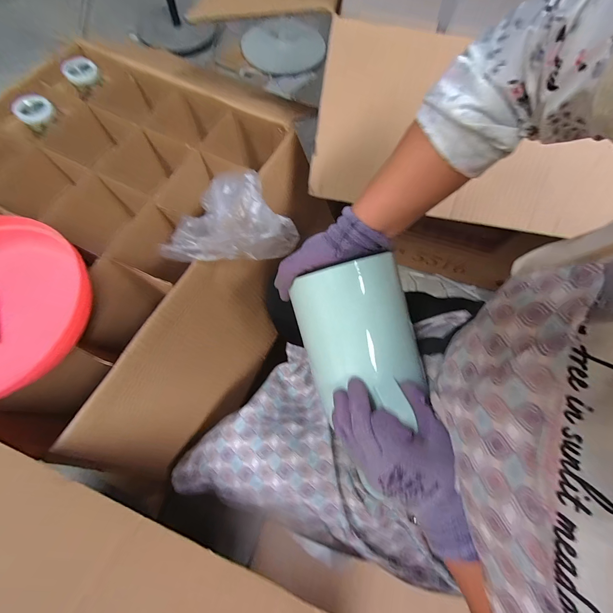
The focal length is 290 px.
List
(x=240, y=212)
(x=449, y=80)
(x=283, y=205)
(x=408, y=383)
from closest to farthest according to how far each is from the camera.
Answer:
(x=449, y=80)
(x=408, y=383)
(x=240, y=212)
(x=283, y=205)

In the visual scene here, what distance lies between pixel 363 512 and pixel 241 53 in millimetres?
1591

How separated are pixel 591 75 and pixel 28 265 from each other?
594 millimetres

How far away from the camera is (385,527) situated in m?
0.35

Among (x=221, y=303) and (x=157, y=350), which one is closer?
(x=157, y=350)

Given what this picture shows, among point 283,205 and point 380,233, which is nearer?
point 380,233

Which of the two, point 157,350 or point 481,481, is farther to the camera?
point 157,350

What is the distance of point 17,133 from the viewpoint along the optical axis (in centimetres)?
50.8

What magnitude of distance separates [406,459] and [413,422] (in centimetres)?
3.9

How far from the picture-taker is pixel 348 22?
393mm

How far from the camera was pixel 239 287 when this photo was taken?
48.0cm

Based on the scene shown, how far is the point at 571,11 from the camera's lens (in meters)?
0.18

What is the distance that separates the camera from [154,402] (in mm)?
392

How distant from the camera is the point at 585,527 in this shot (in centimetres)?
14.9

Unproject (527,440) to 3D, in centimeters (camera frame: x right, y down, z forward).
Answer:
(12.9, 7.8, 16.8)

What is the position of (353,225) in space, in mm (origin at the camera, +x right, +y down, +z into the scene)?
(48, -83, 294)

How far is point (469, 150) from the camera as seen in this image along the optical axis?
0.798 feet

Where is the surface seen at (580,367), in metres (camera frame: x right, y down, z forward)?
(0.160, 0.036, 0.167)

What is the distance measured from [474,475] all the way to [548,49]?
0.29 m

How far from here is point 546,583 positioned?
0.15 meters

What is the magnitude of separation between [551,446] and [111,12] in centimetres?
208.2

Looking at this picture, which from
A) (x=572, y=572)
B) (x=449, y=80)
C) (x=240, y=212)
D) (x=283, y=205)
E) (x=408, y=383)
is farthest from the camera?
(x=283, y=205)

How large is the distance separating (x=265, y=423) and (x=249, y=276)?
23.4 cm
